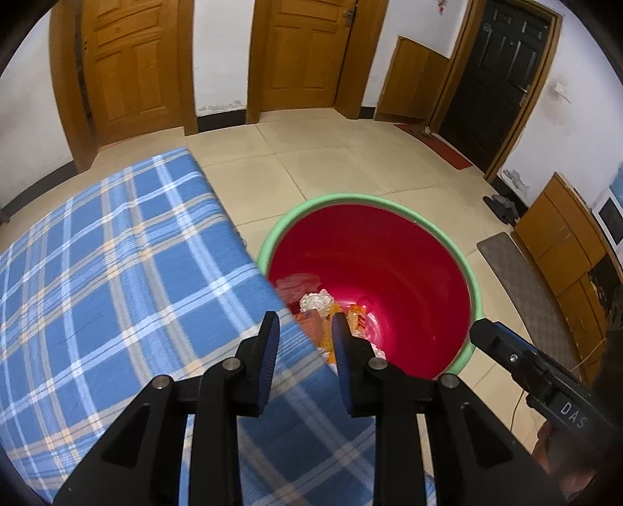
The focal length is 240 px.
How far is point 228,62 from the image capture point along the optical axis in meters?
1.057

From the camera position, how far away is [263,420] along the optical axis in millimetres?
123

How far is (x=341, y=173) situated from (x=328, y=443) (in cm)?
129.5

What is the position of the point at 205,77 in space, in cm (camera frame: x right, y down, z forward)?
(-64.4, -112.4, 107.4)

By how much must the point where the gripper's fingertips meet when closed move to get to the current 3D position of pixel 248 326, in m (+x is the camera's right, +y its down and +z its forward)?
(-0.042, 0.013, 0.028)

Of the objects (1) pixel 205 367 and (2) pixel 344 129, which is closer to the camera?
(1) pixel 205 367

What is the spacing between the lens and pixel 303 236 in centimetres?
29.5

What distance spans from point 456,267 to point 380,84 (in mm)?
2071

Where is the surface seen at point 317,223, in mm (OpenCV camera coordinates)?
(11, -42, 296)

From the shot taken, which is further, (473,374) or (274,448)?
(473,374)

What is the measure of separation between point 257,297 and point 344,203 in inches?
6.70

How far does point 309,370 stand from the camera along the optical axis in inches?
5.75

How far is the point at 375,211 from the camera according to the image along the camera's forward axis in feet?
0.975

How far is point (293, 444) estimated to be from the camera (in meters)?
0.115

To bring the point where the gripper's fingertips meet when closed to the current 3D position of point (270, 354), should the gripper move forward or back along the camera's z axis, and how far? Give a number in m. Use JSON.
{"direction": "back", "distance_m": 0.034}

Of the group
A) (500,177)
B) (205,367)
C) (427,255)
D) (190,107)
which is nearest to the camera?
(205,367)

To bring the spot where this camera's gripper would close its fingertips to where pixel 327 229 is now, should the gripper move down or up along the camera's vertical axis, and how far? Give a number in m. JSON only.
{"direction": "up", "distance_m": 0.072}

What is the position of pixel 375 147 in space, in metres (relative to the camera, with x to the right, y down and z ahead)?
(0.471, -0.780, 1.528)

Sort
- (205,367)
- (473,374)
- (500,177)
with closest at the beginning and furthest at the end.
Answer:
(205,367), (473,374), (500,177)

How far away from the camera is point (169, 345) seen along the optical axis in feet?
0.459

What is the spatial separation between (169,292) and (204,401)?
0.432 feet

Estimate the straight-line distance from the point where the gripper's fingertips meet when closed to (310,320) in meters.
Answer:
0.239

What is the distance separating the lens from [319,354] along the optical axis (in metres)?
0.155

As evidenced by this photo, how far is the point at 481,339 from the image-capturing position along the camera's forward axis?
0.110m

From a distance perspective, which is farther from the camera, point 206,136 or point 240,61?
point 206,136

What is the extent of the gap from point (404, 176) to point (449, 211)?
355mm

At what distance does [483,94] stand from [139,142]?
2.999 m
